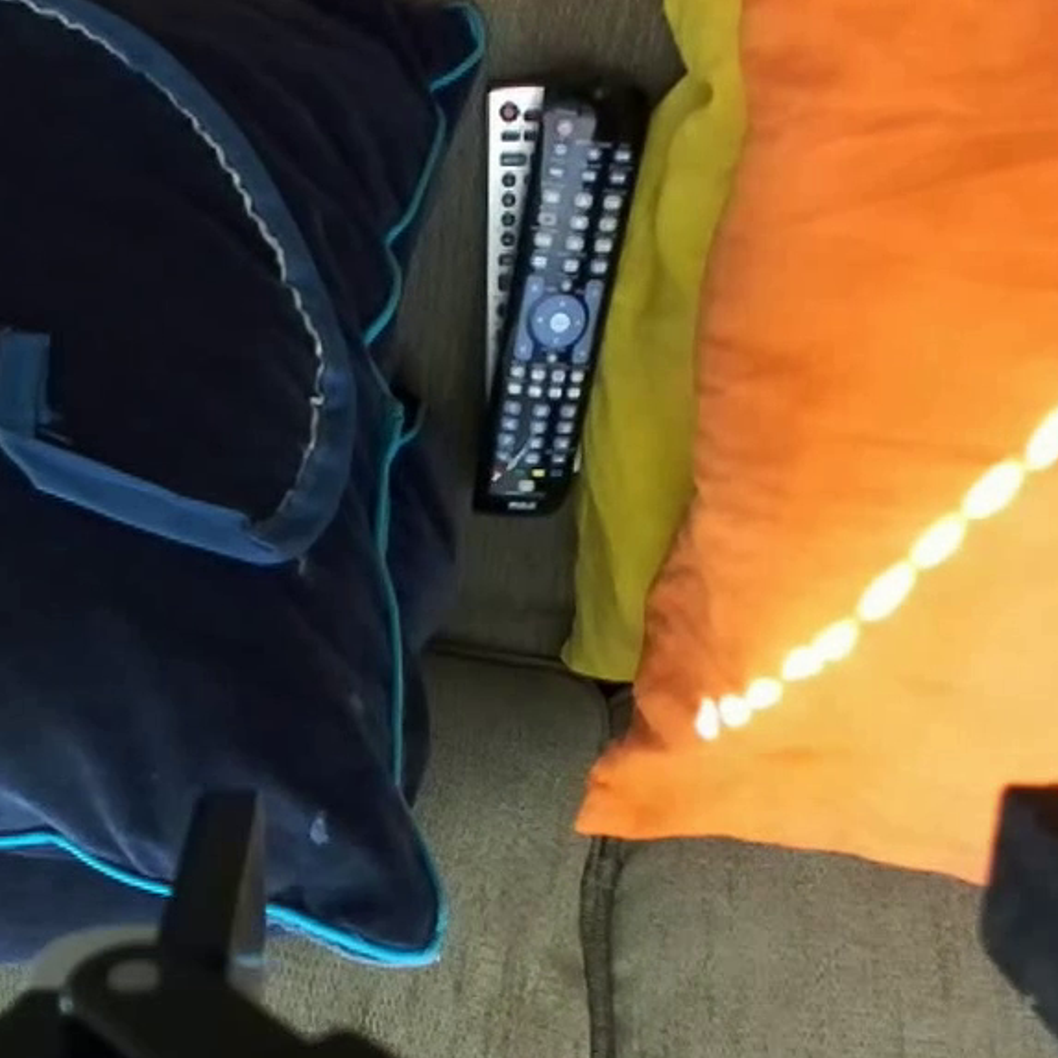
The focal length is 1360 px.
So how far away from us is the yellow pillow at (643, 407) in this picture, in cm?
63.8 cm
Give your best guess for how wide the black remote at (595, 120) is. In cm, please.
4.5 cm
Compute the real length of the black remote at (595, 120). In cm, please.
20.3 cm
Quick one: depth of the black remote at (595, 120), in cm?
59.0 cm
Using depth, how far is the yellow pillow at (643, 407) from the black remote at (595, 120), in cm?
12.9 cm
